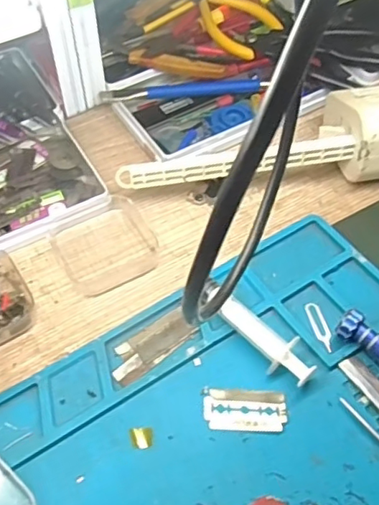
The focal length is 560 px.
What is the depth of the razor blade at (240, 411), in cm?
29.8
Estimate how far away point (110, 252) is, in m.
0.37
